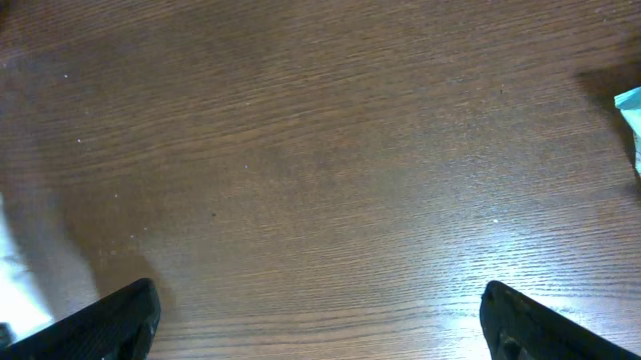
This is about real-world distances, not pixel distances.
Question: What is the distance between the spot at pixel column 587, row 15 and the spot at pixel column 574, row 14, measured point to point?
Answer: 0.8 cm

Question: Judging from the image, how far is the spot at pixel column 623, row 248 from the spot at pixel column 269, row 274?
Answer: 25.7 cm

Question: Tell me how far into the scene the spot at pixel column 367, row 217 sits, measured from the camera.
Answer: 24.3 cm

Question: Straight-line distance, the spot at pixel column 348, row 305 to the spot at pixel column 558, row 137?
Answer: 19.3 cm

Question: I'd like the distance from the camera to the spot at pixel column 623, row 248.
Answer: 22.6 cm

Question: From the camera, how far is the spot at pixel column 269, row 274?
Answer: 26.0 cm

